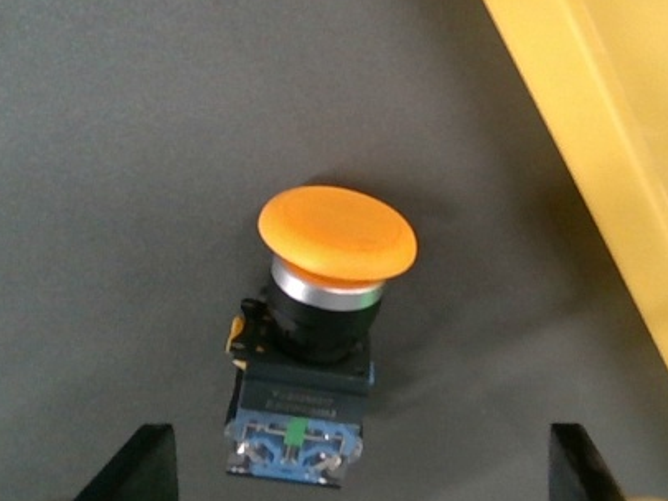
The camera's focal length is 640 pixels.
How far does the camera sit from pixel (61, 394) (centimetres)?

20

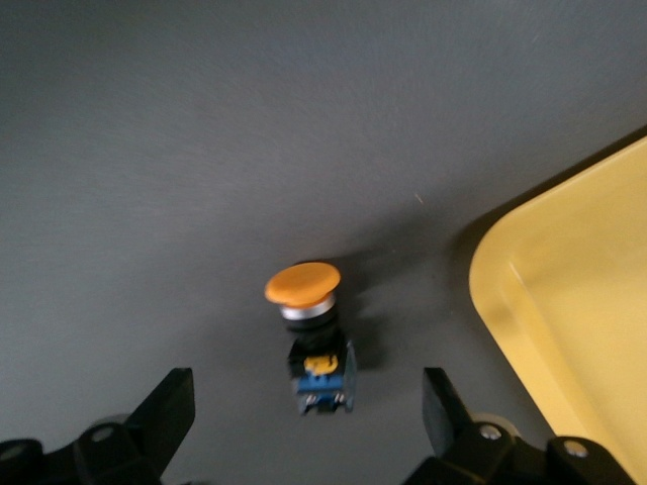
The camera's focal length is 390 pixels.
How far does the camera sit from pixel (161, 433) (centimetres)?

12

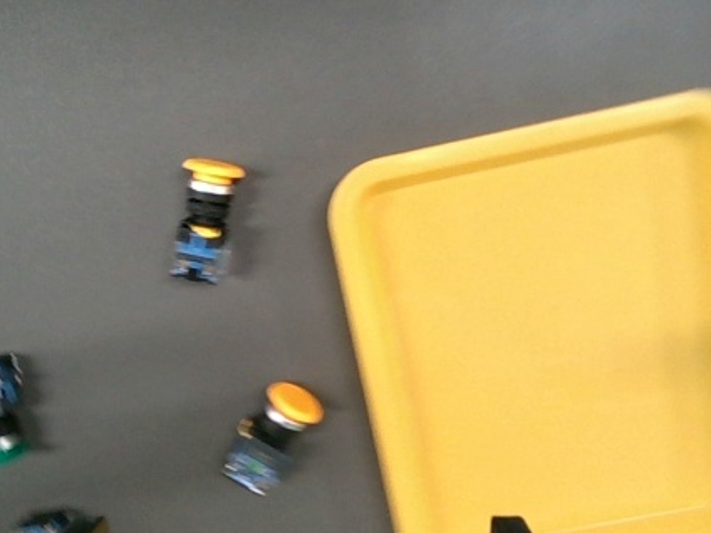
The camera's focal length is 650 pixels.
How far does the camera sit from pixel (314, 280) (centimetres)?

46

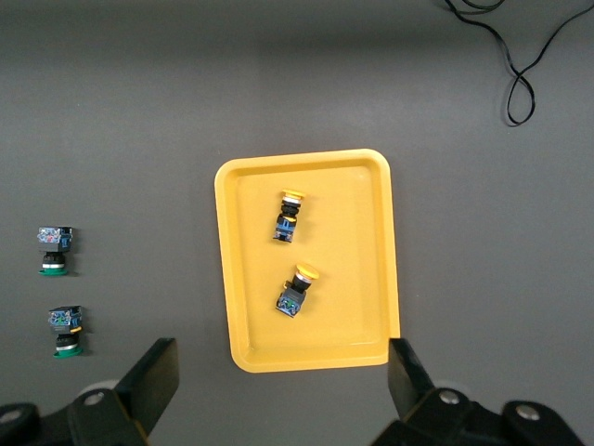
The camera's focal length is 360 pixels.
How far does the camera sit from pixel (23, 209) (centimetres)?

59

